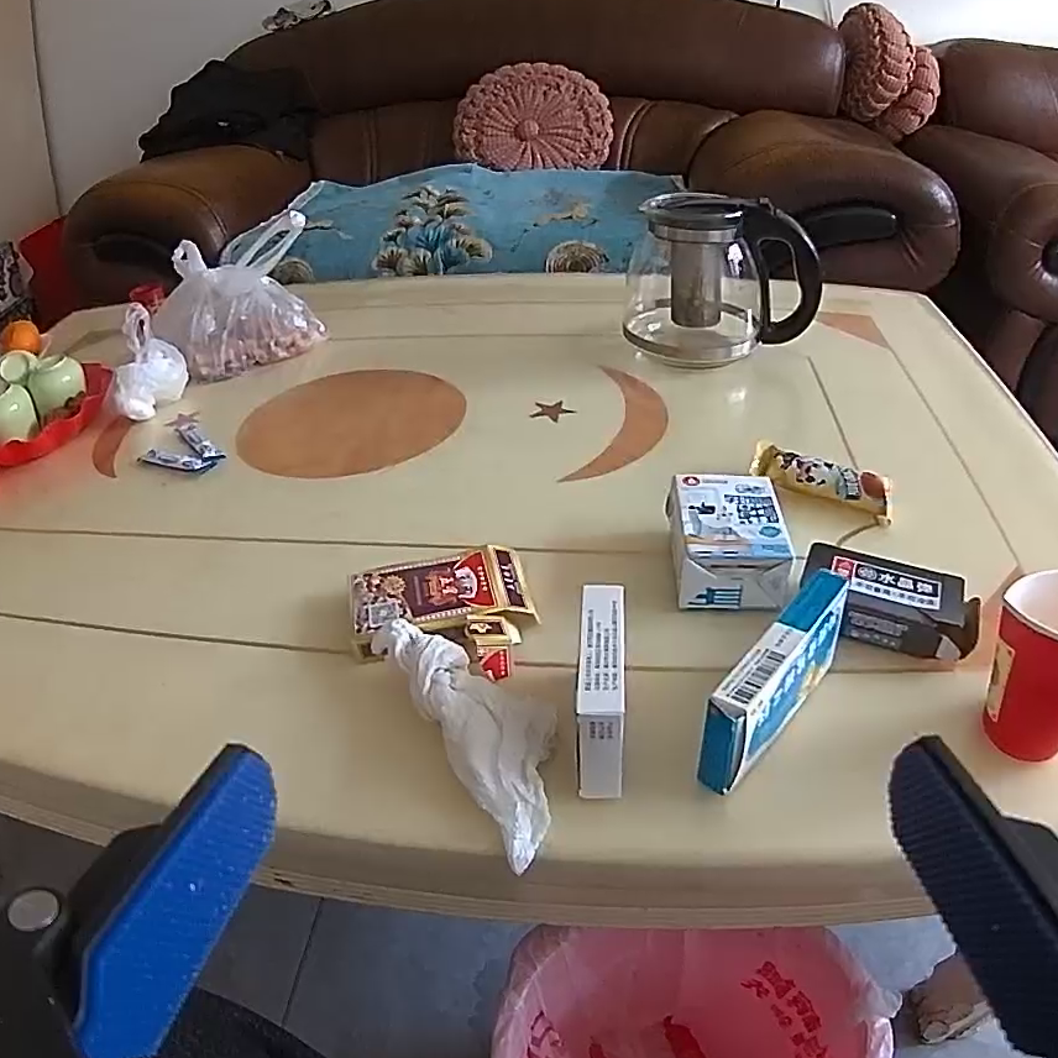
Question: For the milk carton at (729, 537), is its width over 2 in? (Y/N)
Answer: Y

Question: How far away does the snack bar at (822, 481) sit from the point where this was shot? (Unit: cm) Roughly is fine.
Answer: 52 cm

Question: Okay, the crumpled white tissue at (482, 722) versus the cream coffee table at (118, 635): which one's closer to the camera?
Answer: The crumpled white tissue

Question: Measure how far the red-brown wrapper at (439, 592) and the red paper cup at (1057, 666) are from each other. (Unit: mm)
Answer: 331 mm

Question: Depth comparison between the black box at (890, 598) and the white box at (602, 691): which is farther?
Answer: The black box

